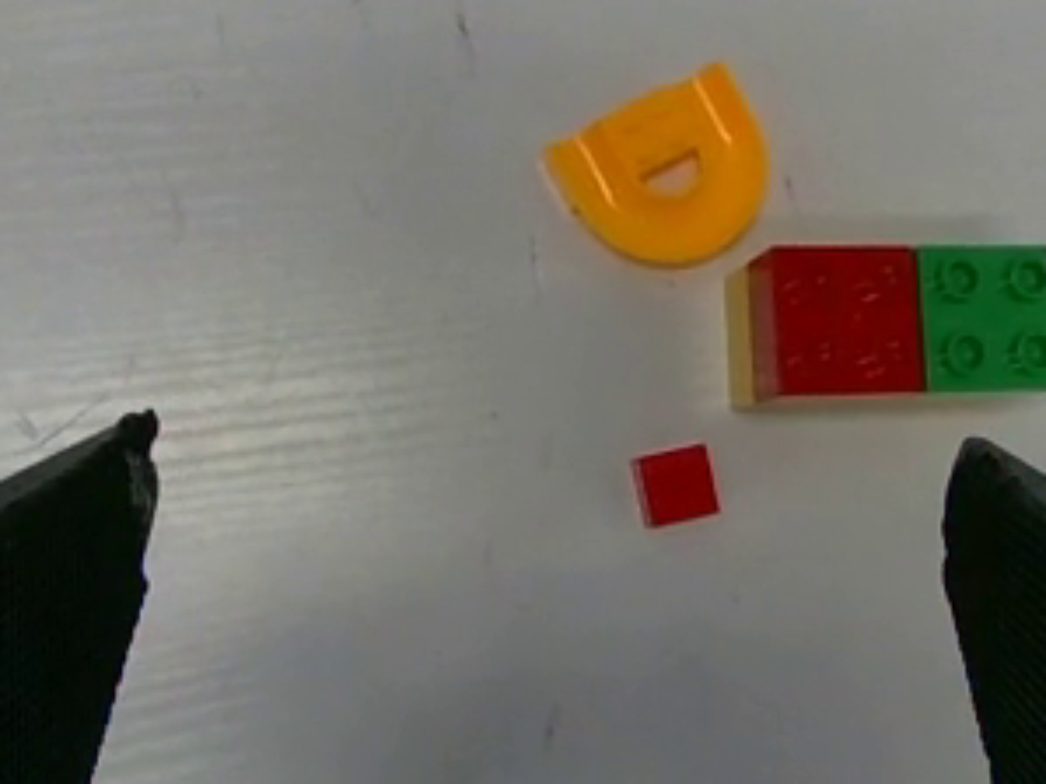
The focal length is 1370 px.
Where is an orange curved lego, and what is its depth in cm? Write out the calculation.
Pixel: (697, 127)
Opposite edges: (590, 222), (761, 133)
Size in the image = √((761 − 590)² + (222 − 133)²) = 193 px
Physical size ≈ 4.7 cm
Depth = focal length × physical size / size in the image = 1370 × 4.7 / 193 = 33.4 cm
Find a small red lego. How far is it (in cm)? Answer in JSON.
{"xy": [676, 481], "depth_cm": 30.7}
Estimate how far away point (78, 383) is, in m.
0.296
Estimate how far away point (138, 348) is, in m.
0.300
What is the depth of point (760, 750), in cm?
30.8
